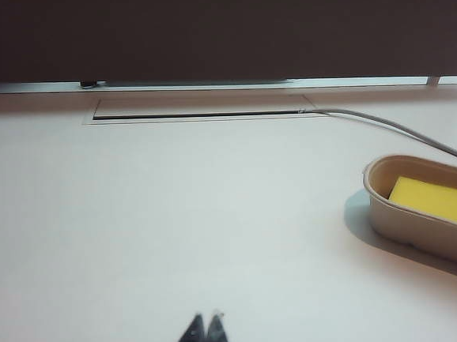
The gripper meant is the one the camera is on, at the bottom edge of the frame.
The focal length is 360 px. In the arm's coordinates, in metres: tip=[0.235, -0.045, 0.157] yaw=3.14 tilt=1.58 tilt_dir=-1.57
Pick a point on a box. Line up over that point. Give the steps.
Box: at (426, 222)
Going straight down, the gripper lands: below the picture
Gap right in the picture: about 0.163 m
Gap up in the picture: about 0.184 m
Picture right, in the arm's axes = (cos(yaw), sin(yaw)) = (cos(3.14), sin(3.14)) = (-1.000, 0.002)
Picture up, in the arm's axes = (-sin(yaw), cos(yaw)) = (-0.002, -1.000)
Move = gap right * picture right + gap up * picture up = 0.163 * (-1.000, 0.002) + 0.184 * (-0.002, -1.000) = (-0.163, -0.184) m
Target = tip + move = (0.235, -0.045) + (-0.163, -0.184) = (0.072, -0.229) m
Length of the move = sqrt((-0.163)^2 + (-0.184)^2) = 0.246 m
Lined up before moving (within 0.02 m)? 0.246 >= 0.02, so no
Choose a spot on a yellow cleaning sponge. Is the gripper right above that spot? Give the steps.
Yellow cleaning sponge: at (442, 202)
Going straight down, the gripper lands: below the picture
Gap right in the picture: about 0.199 m
Gap up in the picture: about 0.227 m
Picture right, in the arm's axes = (cos(yaw), sin(yaw)) = (cos(3.14), sin(3.14)) = (-1.000, 0.002)
Picture up, in the arm's axes = (-sin(yaw), cos(yaw)) = (-0.002, -1.000)
Move = gap right * picture right + gap up * picture up = 0.199 * (-1.000, 0.002) + 0.227 * (-0.002, -1.000) = (-0.199, -0.227) m
Target = tip + move = (0.235, -0.045) + (-0.199, -0.227) = (0.036, -0.272) m
Length of the move = sqrt((-0.199)^2 + (-0.227)^2) = 0.302 m
Lined up (within 0.02 m)? 0.302 >= 0.02, so no
